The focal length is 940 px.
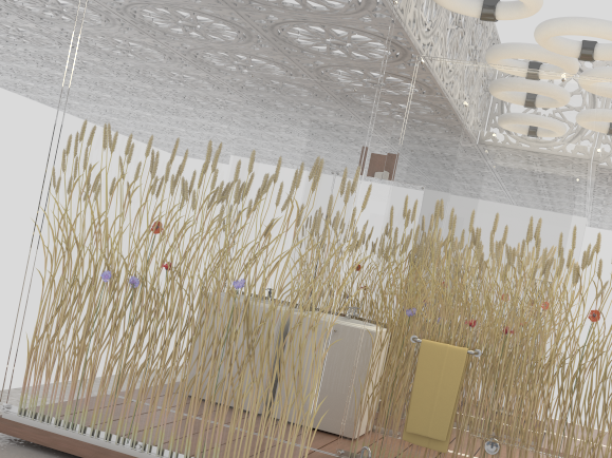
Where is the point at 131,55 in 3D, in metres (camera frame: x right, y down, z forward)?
(-0.97, -0.96, 5.18)

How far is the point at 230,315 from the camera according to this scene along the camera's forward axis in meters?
4.89

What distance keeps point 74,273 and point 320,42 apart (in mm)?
1847

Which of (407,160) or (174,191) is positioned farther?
(407,160)

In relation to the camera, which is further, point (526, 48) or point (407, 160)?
point (526, 48)

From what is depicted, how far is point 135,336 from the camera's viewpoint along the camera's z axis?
5.03 metres

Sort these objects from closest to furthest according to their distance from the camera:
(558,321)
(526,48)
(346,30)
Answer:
(346,30)
(558,321)
(526,48)

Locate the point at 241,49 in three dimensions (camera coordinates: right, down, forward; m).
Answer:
(-0.34, -0.95, 5.00)

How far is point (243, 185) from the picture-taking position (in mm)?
4929

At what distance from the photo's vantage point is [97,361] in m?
5.08

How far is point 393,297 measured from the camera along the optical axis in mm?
5924

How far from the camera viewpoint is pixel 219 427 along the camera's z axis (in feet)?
15.9

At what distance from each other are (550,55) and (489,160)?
5.54 ft

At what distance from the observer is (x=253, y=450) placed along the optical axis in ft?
15.7

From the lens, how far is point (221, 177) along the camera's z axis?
497 cm

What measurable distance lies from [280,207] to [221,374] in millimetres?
928

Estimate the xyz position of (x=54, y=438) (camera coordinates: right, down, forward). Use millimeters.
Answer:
(-1406, 1172, 5137)

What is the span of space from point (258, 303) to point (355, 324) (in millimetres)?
2016

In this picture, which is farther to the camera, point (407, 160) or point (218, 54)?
point (407, 160)

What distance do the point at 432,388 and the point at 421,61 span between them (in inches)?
80.8

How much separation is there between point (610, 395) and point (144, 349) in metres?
2.71

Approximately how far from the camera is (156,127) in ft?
16.7

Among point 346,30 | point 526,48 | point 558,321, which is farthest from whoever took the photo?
point 526,48
